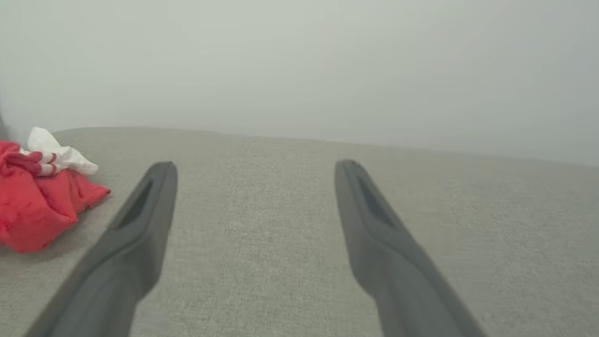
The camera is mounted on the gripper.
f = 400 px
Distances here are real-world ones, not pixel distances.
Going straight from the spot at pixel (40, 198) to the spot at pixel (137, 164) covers 15.4 cm.
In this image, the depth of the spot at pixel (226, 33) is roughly 63.0 cm.
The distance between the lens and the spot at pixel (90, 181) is 37.9 cm.
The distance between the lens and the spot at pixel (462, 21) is 59.3 cm.
